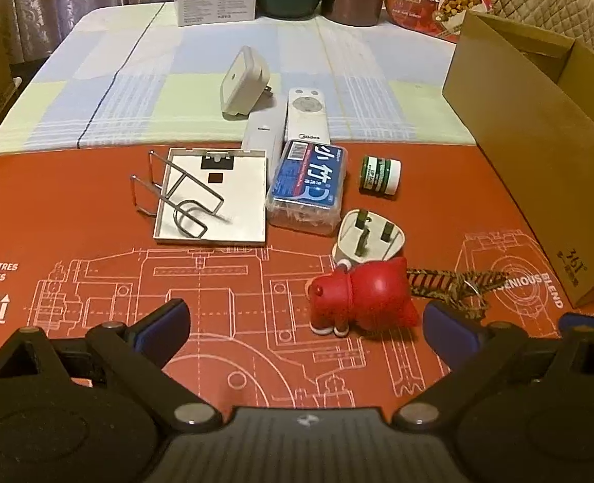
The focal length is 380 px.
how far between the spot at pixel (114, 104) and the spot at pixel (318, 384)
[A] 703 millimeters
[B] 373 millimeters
B

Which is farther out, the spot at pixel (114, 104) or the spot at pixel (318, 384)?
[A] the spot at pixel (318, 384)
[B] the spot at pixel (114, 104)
B

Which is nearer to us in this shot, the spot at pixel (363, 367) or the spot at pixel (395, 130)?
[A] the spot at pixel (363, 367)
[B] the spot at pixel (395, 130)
A

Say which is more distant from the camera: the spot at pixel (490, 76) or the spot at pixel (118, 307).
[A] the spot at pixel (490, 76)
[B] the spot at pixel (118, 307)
A

